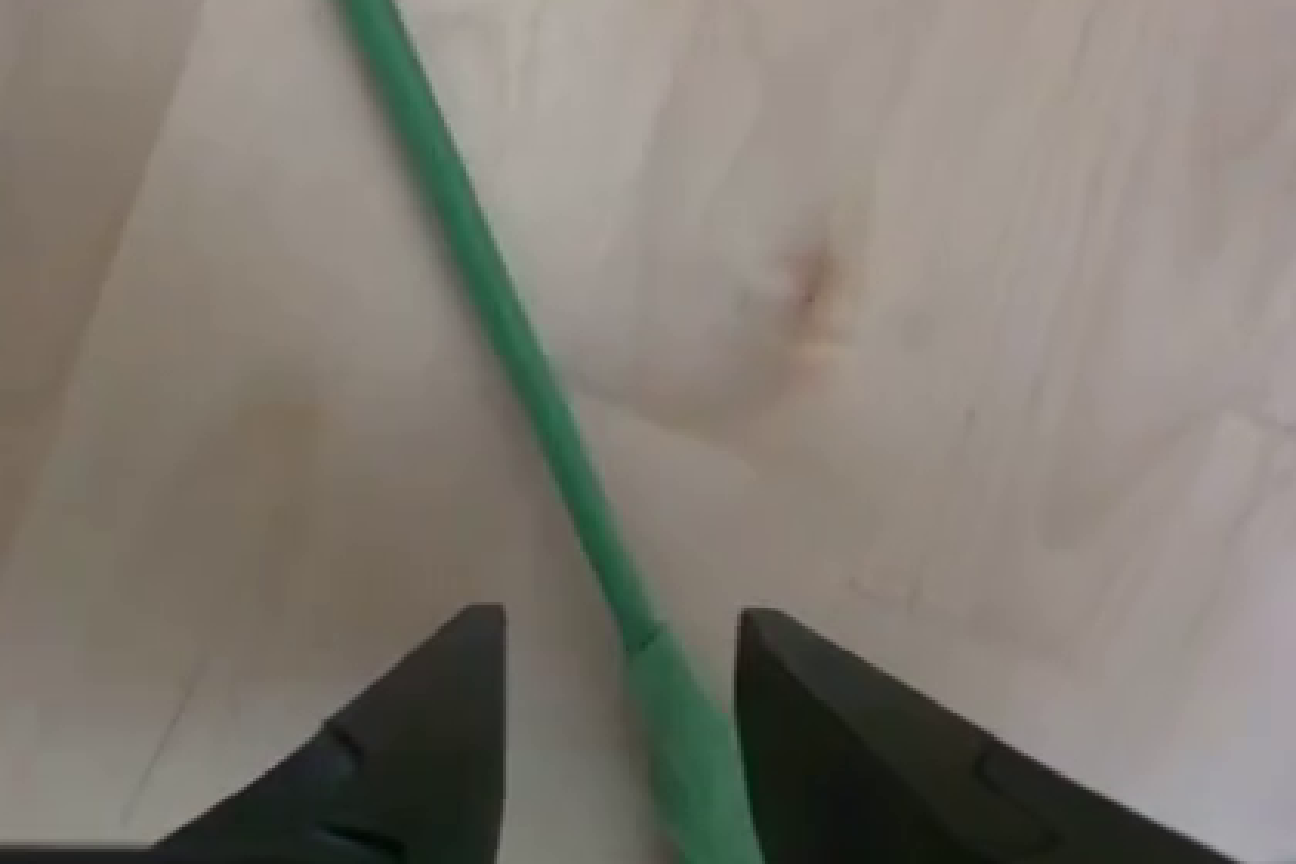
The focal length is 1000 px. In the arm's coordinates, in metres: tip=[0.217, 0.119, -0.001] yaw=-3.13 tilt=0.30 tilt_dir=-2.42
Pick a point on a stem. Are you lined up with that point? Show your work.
Stem: at (563, 467)
Spot straight below the gripper: (598, 604)
Error right in the image: about -0.005 m
Error up in the image: about 0.017 m
Image right, in the arm's axes = (cos(yaw), sin(yaw)) = (cos(-3.13), sin(-3.13)) = (-1.000, -0.012)
Image up, in the arm's axes = (-sin(yaw), cos(yaw)) = (0.012, -1.000)
Move = error right * image right + error up * image up = -0.005 * (-1.000, -0.012) + 0.017 * (0.012, -1.000) = (0.005, -0.017) m
New position = tip + move = (0.217, 0.119) + (0.005, -0.017) = (0.222, 0.102) m
Length of the move = sqrt(0.005^2 + (-0.017)^2) = 0.018 m
Lined up (within 0.02 m)? 0.018 < 0.02, so yes
